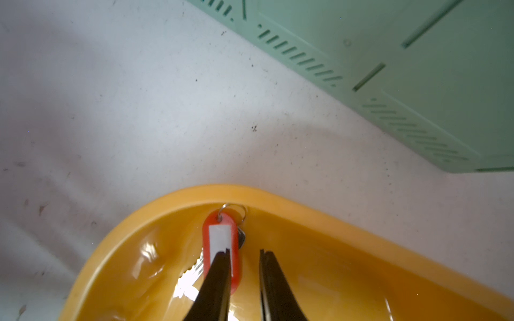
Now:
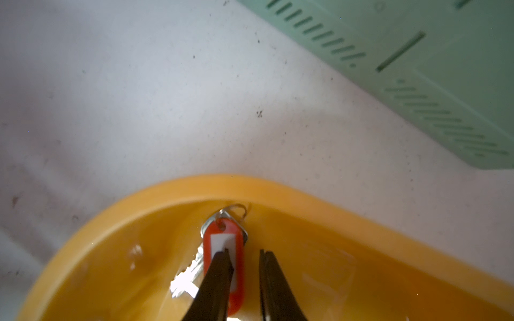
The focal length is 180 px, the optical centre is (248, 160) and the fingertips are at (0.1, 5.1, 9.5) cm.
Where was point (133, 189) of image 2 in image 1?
[145, 197]
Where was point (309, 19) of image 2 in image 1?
[294, 48]
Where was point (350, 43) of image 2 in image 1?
[329, 68]
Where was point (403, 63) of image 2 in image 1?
[373, 85]
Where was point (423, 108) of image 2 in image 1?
[395, 121]
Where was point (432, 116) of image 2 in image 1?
[403, 128]
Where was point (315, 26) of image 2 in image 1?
[299, 53]
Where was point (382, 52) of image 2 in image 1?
[355, 76]
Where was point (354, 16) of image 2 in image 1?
[329, 48]
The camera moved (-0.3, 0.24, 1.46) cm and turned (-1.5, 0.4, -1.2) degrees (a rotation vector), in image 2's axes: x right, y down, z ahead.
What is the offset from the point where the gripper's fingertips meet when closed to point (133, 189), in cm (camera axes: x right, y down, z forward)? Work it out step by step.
Match in image 1: (145, 197)
Lens distortion: small
Corrected for the turn = (145, 197) rotated by (1.5, -0.4, 1.2) degrees = (143, 190)
Parallax in x = 143 - 133 = 10 px
Pixels from centre = 143 - 248 = -105 px
Depth = (focal length * move right - pixels from centre * move ahead) / parallax = (180 * (-0.3) - (-105) * 1.46) / 10 = (-54 - (-153.3)) / 10 = 99.3 / 10 = 9.9 cm
Right of the camera = (x - centre x) * depth / focal length = (133 - 248) * 9.9 / 180 = -6.3 cm
Down from the camera = (y - centre y) * depth / focal length = (189 - 160) * 9.9 / 180 = 1.6 cm
From the fingertips = (right, down, depth) - fingertips = (-6.3, 1.6, 9.9) - (0.1, 5.1, 9.5) = (-6.4, -3.5, 0.4) cm
Would the fingertips close on that exact spot? no
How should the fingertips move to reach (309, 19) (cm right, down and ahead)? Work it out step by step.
Match in image 1: (294, 48)
Lens distortion: small
Corrected for the turn = (294, 48) rotated by (1.5, -0.4, 1.2) degrees = (296, 43)
Parallax in y = 43 - 19 = 24 px
Pixels from centre = 43 - 160 = -117 px
Depth = (focal length * move down - pixels from centre * move ahead) / parallax = (180 * 0.24 - (-117) * 1.46) / 24 = (43.2 - (-170.82)) / 24 = 214.02 / 24 = 8.9 cm
Right of the camera: about 3.0 cm
Down from the camera: about -6.5 cm
From the fingertips = (right, down, depth) - fingertips = (3.0, -6.5, 8.9) - (0.1, 5.1, 9.5) = (2.9, -11.6, -0.6) cm
Would the fingertips close on that exact spot? no
